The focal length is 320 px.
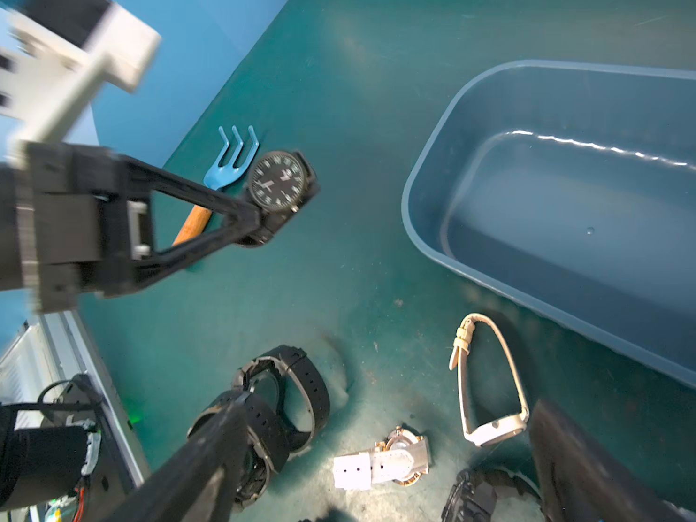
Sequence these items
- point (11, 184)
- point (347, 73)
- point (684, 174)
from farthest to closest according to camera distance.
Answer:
1. point (347, 73)
2. point (684, 174)
3. point (11, 184)

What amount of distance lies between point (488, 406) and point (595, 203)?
166 millimetres

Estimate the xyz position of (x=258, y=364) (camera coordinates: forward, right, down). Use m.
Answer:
(0.269, -0.071, 0.078)

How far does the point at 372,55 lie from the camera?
0.42m

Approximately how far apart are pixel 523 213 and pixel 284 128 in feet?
1.11

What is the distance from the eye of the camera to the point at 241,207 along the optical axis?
18.8 centimetres

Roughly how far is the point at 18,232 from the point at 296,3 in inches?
24.38

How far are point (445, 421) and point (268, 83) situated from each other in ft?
1.69

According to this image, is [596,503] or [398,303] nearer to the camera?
[596,503]

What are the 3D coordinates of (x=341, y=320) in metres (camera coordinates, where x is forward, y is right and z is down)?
(0.299, -0.005, 0.052)

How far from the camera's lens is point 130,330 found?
1.450ft

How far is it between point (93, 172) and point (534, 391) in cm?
26.9

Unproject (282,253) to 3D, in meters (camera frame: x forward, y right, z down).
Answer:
(0.366, -0.072, -0.009)

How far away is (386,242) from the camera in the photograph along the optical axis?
0.31 m

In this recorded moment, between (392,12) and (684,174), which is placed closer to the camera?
(684,174)

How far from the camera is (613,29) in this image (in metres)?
0.27

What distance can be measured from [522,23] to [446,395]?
37.1 centimetres

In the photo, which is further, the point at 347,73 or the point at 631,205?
the point at 347,73

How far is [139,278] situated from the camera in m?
0.15

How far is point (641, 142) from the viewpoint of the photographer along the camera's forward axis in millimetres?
213

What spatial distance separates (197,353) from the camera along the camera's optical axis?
1.218ft

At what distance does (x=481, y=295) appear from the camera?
0.25 m

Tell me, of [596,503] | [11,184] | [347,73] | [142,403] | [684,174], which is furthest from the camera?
[347,73]
